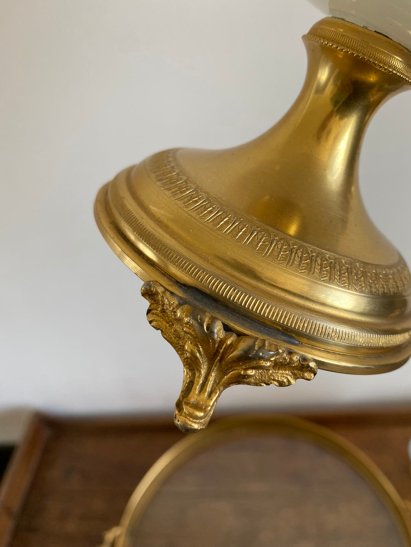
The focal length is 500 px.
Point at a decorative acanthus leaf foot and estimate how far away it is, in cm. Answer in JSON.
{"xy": [215, 356], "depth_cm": 13.9}
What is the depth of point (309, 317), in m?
0.139
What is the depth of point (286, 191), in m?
0.155
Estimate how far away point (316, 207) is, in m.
0.155
